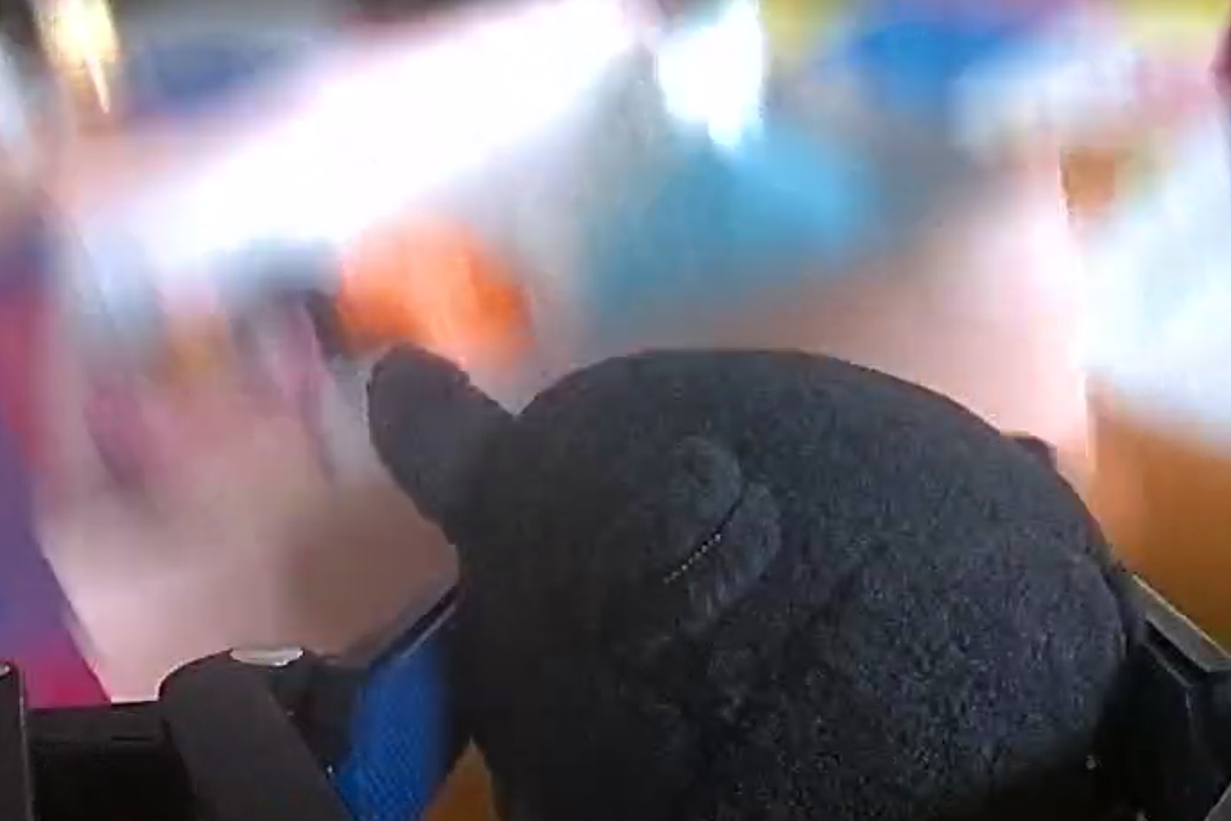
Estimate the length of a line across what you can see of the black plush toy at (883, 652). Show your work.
Actual size ≈ 6.5 cm
Endpoints: (454, 652), (1136, 652)
Apparent size = 1136 - 454 = 682 px
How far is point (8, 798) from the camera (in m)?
0.072
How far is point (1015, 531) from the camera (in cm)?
12.2
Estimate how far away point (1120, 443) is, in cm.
28.4
